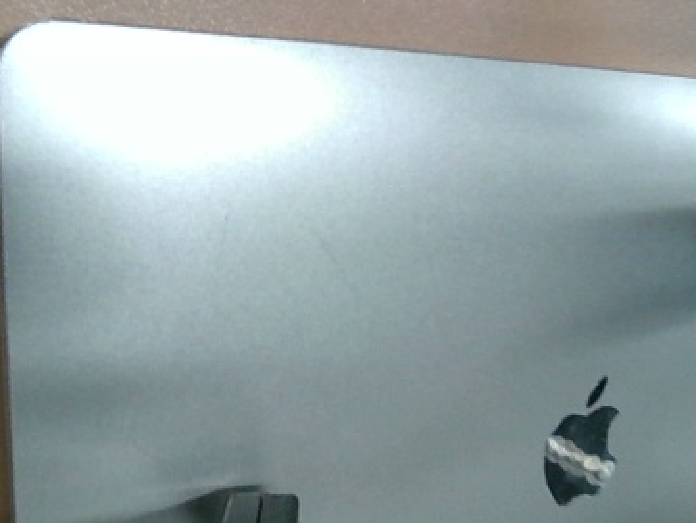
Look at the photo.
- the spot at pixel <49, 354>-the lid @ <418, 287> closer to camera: The spot at pixel <49, 354>.
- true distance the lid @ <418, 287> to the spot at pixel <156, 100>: 7.8 centimetres.
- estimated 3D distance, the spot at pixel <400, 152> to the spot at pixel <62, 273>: 8.0 centimetres.
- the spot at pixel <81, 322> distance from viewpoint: 14.3 centimetres.
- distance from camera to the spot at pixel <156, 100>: 14.3 centimetres.
